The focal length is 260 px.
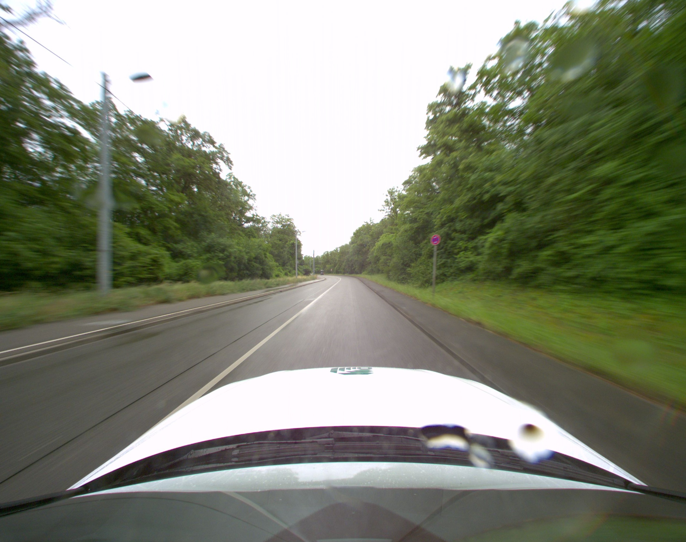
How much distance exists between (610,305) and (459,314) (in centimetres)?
337

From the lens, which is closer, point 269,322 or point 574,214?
point 269,322

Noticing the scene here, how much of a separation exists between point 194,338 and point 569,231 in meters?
11.1

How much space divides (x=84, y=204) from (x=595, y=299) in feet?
73.9

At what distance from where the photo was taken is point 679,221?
16.8 ft

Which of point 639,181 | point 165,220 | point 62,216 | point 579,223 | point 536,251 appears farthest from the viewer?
point 165,220

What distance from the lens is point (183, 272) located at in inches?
778

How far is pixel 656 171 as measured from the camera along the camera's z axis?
5.87 meters

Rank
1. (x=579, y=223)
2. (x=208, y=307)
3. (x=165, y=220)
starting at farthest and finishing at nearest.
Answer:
(x=165, y=220) > (x=208, y=307) > (x=579, y=223)

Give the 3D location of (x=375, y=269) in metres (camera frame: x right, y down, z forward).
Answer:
(6.62, 0.01, 61.85)

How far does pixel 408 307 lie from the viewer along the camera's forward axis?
32.0ft

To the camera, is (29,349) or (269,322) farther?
(269,322)

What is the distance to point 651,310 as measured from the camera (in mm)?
5425

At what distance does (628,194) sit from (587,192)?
1315mm

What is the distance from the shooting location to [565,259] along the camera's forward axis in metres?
8.85

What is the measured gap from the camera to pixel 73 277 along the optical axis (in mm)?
12623

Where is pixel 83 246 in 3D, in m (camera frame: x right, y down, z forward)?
(-14.18, -1.20, 13.78)

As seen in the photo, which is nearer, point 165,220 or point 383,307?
point 383,307

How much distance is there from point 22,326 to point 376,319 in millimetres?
9301

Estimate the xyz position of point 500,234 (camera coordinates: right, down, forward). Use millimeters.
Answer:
(6402, -1433, 10769)

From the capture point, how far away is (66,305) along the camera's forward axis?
7.82 metres

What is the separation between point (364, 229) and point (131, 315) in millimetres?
65163

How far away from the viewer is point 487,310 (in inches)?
254
